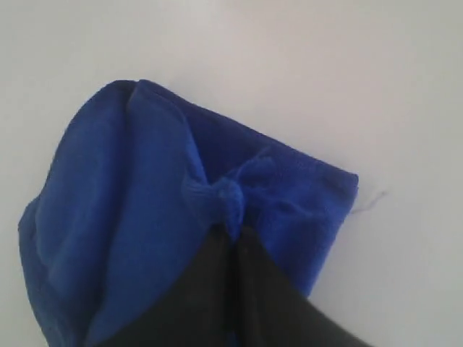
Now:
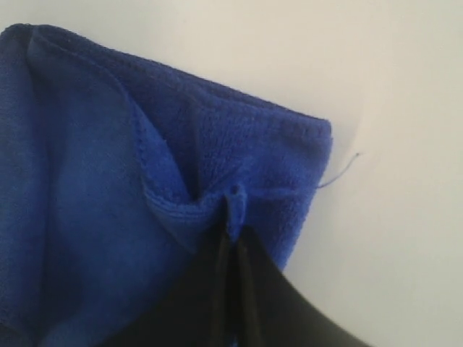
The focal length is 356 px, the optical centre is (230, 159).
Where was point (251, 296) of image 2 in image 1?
on the gripper
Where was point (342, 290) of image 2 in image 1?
[368, 306]
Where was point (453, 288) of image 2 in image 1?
[449, 310]
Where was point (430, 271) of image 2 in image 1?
[434, 296]
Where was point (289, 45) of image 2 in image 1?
[338, 121]
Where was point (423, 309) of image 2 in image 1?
[427, 323]
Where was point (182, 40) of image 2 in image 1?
[255, 107]
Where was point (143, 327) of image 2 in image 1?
on the gripper
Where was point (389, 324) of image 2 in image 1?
[402, 333]
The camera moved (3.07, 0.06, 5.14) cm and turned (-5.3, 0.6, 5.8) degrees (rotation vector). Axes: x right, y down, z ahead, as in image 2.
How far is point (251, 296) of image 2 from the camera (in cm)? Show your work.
In image 1: it moves with the camera, so can't triangulate
Estimated depth ≈ 7.6 cm
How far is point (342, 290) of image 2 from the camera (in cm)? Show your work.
In image 1: (368, 306)
Lens distortion: small
Without the rotation = (368, 306) rotated by (5.3, -0.6, -5.8) degrees = (372, 255)
Parallax in y = 255 − 290 = -35 px
Pixels from centre = 255 − 159 = 96 px
Depth = (focal length × move down − pixels from centre × move ahead) ÷ parallax = (356 × 0.06 − 96 × 5.14) ÷ (-35) = (21.36 − 493.44) ÷ (-35) = -472.08 ÷ (-35) = 13.5 cm
